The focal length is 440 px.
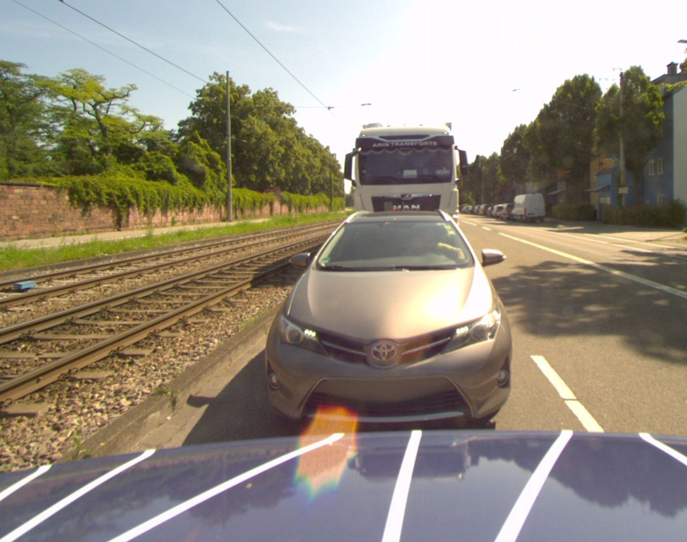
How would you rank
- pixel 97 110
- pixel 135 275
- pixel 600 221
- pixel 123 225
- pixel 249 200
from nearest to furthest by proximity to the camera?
1. pixel 135 275
2. pixel 123 225
3. pixel 600 221
4. pixel 249 200
5. pixel 97 110

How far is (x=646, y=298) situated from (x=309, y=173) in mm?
67589

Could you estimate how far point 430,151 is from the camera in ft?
32.0

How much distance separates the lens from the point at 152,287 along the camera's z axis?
10.1 meters

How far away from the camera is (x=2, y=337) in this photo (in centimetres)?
686

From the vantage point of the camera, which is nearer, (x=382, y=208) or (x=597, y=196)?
(x=382, y=208)

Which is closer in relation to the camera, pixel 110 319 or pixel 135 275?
pixel 110 319

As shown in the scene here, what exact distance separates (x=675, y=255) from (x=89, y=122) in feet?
154

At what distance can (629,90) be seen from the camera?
2646cm

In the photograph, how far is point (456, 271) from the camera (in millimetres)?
4434

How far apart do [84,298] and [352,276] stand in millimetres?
6509

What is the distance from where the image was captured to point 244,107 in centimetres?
5085

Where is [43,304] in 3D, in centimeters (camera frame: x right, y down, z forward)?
(-487, 48, 854)

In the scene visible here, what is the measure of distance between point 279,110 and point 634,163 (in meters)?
47.7

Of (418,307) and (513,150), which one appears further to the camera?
(513,150)

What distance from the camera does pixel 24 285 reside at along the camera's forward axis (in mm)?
10040

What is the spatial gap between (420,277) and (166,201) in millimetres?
25863

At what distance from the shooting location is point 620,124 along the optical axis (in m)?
26.3

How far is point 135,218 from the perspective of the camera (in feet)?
80.2

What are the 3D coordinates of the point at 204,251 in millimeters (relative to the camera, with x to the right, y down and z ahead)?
(-4786, -787, 17164)

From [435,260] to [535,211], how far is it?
1456 inches

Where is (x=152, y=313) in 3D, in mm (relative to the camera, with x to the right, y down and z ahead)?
(-2933, 613, 7862)

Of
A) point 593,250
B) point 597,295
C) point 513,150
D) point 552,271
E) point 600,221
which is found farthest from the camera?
point 513,150
